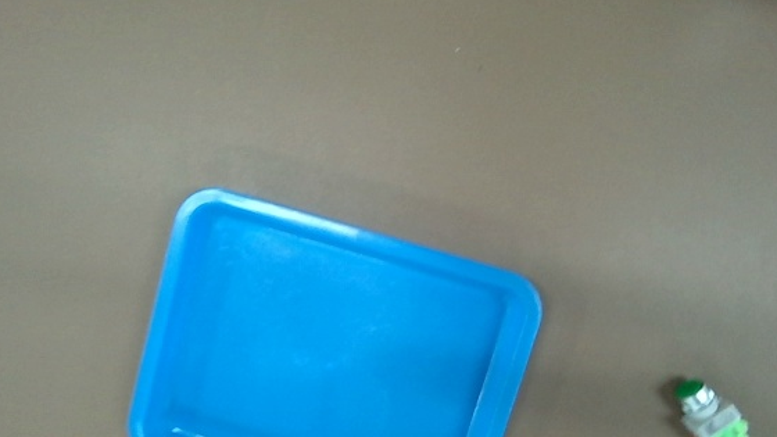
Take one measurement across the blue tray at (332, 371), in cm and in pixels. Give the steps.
Physical span ~ 33.2 cm
Edge pixels: (152, 318), (507, 420)
Span in the image = sqrt((507 - 152)**2 + (420 - 318)**2) = 369 px
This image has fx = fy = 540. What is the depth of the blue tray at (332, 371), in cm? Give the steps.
Depth = focal length * physical span / span in the image = 540 * 33.2 / 369 = 48.6 cm
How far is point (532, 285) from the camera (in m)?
0.47
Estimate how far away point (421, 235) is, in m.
0.49
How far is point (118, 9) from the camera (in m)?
0.49
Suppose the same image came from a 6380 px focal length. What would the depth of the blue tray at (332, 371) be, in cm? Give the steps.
Depth = focal length * physical span / span in the image = 6380 * 33.2 / 369 = 574.0 cm
